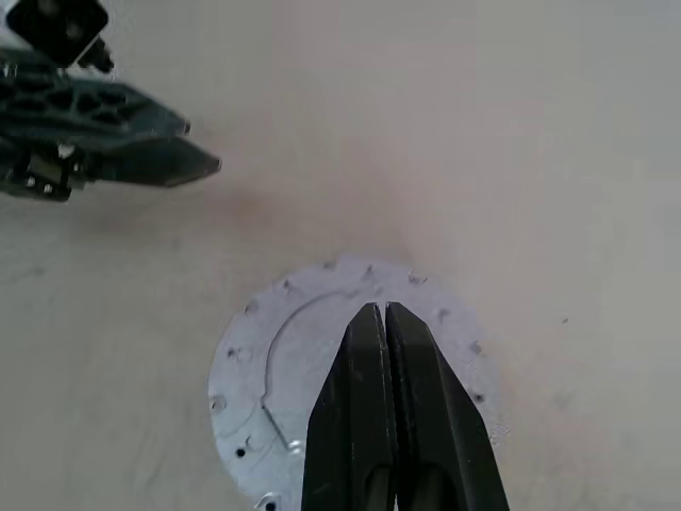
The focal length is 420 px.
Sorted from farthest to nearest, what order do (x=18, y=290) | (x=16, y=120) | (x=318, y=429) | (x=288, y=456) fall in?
1. (x=18, y=290)
2. (x=16, y=120)
3. (x=288, y=456)
4. (x=318, y=429)

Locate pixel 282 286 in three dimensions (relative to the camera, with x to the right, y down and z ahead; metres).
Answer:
(-0.018, 0.011, 0.138)

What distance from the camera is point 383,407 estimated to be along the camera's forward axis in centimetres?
6.5

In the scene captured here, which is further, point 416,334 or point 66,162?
point 66,162

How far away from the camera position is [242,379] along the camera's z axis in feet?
0.400

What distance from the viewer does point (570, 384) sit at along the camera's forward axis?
159 mm

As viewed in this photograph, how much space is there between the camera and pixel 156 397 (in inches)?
6.87

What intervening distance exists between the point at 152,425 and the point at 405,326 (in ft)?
0.435

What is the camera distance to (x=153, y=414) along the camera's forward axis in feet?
0.558

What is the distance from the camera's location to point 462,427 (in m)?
0.064

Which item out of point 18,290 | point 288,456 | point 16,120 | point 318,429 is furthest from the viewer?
point 18,290

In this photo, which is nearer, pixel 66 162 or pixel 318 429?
pixel 318 429

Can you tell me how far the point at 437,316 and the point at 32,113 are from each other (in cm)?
16.1

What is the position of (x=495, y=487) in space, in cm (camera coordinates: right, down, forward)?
(2.2, 3.3, 5.8)

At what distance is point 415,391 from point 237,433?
66 mm

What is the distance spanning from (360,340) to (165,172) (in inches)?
5.74

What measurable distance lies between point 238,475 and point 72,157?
6.06 inches

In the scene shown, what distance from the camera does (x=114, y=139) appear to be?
15.7 centimetres

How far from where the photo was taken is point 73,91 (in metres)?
0.155

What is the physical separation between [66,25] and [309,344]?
17.8 centimetres

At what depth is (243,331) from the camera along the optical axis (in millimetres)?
130

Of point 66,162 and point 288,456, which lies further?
point 66,162

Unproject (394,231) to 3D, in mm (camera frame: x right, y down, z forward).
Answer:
(31, -12, 223)
